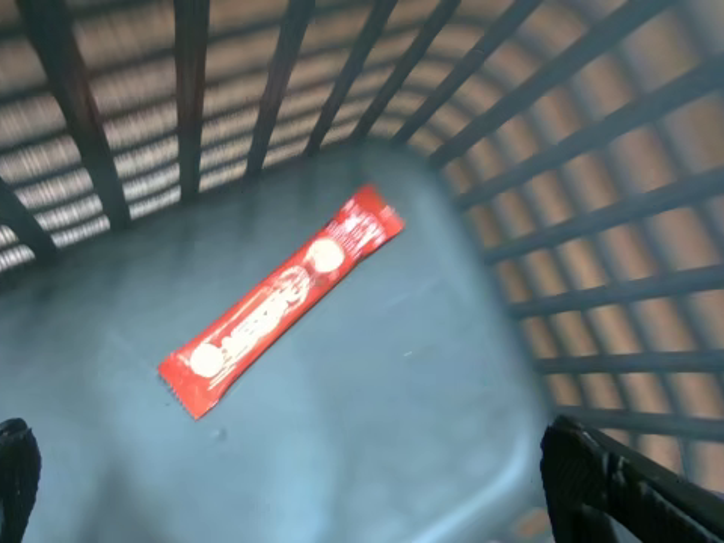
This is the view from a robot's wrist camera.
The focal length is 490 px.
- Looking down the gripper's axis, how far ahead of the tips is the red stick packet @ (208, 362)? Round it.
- 13 cm
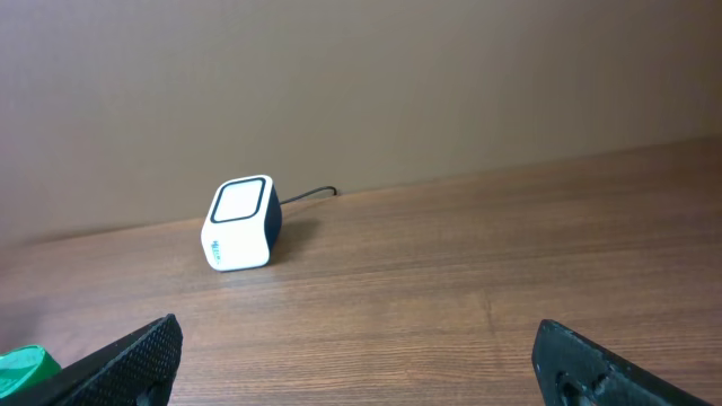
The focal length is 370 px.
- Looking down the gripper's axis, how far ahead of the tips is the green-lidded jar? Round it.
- 13 cm
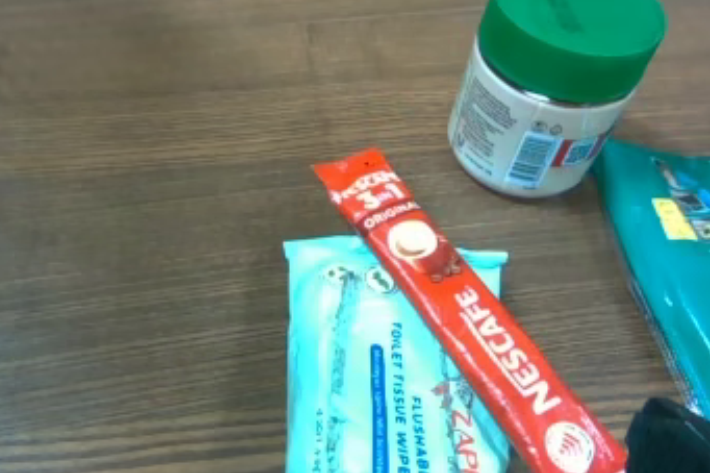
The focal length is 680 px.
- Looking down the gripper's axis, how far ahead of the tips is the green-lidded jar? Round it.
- 18 cm
